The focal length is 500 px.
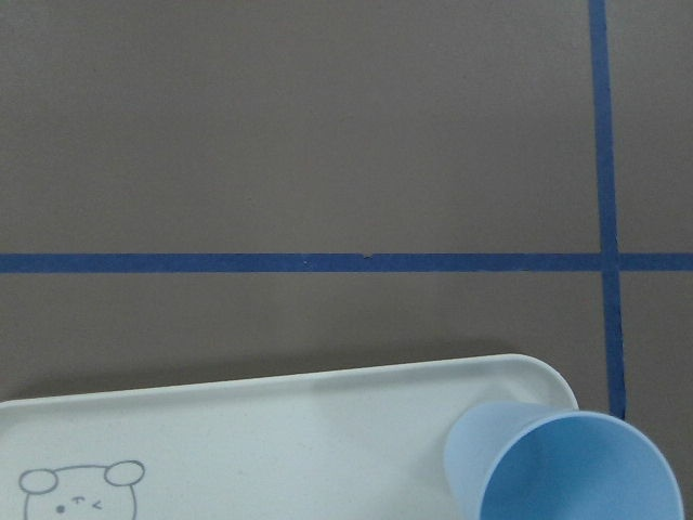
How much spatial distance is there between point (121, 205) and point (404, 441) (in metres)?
0.189

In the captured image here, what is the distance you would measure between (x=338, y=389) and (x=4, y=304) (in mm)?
173

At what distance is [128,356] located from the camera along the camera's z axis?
253mm

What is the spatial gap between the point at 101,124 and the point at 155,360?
126 millimetres

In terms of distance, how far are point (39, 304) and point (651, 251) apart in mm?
324

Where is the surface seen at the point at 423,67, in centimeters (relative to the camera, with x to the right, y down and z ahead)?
(4.2, -10.8, 27.8)

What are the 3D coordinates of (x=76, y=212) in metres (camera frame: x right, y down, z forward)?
(-0.139, -0.026, 0.258)

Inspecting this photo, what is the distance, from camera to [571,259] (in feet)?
0.895

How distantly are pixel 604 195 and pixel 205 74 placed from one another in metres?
0.227

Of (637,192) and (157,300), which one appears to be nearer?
(157,300)

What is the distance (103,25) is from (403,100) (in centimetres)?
16.6

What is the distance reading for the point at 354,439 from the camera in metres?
0.254

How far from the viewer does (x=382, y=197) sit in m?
0.269

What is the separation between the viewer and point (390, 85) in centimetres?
27.6

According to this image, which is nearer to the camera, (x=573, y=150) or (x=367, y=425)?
(x=367, y=425)

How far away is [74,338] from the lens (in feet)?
0.827

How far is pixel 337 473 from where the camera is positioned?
25.2 centimetres

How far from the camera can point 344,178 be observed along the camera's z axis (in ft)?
0.883

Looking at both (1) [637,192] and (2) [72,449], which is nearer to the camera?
(2) [72,449]

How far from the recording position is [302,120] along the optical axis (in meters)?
0.270

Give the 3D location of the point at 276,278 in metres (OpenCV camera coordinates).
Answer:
(-0.037, 0.008, 0.262)
